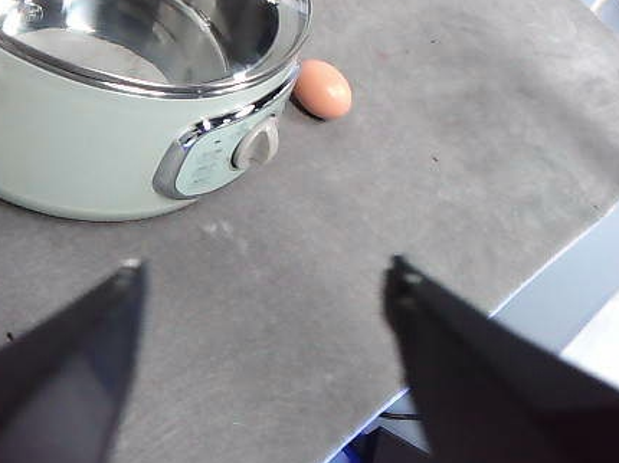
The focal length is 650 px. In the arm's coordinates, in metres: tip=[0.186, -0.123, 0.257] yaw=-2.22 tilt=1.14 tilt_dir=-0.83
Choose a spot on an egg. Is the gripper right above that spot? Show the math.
Egg: pixel (324, 88)
Spot straight below the gripper: below the image
Offset right in the image ~ 0.134 m
Offset up in the image ~ 0.339 m
Image right, in the arm's axes = (cos(yaw), sin(yaw)) = (cos(-2.22), sin(-2.22)) = (-0.605, -0.797)
Image up, in the arm's axes = (-sin(yaw), cos(yaw)) = (0.797, -0.605)
Move = offset right * image right + offset up * image up = 0.134 * (-0.605, -0.797) + 0.339 * (0.797, -0.605) = (0.189, -0.312) m
New position = tip + move = (0.186, -0.123) + (0.189, -0.312) = (0.375, -0.435) m
Length of the move = sqrt(0.189**2 + (-0.312)**2) = 0.365 m
Lined up (within 0.02 m)? 0.365 >= 0.02, so no
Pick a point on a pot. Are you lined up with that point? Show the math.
Pot: pixel (42, 127)
Spot straight below the gripper: below the image
Offset right in the image ~ -0.064 m
Offset up in the image ~ 0.167 m
Image right, in the arm's axes = (cos(yaw), sin(yaw)) = (cos(-2.22), sin(-2.22)) = (-0.605, -0.797)
Image up, in the arm's axes = (-sin(yaw), cos(yaw)) = (0.797, -0.605)
Move = offset right * image right + offset up * image up = -0.064 * (-0.605, -0.797) + 0.167 * (0.797, -0.605) = (0.172, -0.050) m
New position = tip + move = (0.186, -0.123) + (0.172, -0.050) = (0.358, -0.173) m
Length of the move = sqrt(0.172**2 + (-0.050)**2) = 0.179 m
Lined up (within 0.02 m)? 0.179 >= 0.02, so no
